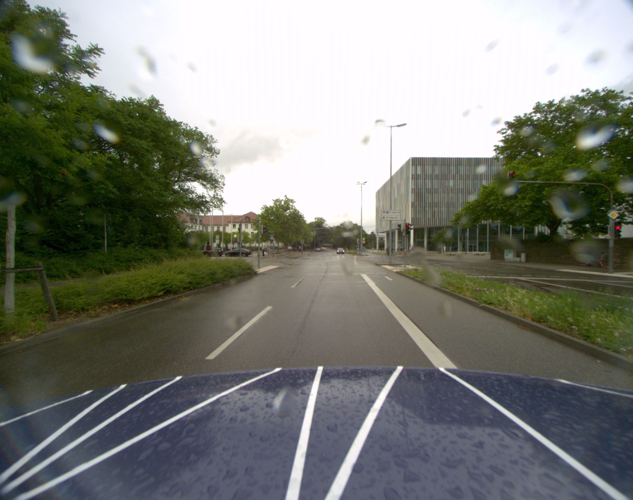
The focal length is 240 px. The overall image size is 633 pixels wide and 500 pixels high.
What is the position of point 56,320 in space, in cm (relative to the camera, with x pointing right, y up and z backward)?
(-533, -144, -497)

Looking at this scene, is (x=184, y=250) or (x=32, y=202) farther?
(x=184, y=250)

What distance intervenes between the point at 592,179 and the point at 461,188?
5932 centimetres

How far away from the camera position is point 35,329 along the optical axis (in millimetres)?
4074

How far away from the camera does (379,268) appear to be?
18.0m

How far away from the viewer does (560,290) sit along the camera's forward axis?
9.14 m

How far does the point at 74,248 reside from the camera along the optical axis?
11601 mm

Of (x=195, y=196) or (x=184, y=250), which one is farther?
(x=195, y=196)

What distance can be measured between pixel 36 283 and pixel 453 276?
12256 mm

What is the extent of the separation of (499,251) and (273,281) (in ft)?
97.7

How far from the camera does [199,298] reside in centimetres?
800

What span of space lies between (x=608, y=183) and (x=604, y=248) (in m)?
5.62

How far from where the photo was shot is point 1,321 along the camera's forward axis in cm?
410

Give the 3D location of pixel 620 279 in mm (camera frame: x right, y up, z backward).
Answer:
(18121, -1737, -13661)

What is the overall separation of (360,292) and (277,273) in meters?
7.70

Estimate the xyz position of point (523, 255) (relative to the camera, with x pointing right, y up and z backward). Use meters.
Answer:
(22.25, -0.64, -24.79)

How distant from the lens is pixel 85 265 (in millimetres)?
11131

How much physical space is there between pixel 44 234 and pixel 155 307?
926 cm

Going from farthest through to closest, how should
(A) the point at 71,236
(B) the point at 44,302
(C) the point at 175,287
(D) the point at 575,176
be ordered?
(D) the point at 575,176
(A) the point at 71,236
(C) the point at 175,287
(B) the point at 44,302

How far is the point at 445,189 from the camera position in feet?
223

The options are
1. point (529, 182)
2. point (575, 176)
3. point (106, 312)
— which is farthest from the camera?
point (529, 182)

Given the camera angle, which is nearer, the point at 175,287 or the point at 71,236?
the point at 175,287

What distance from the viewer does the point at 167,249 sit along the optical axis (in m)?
18.4
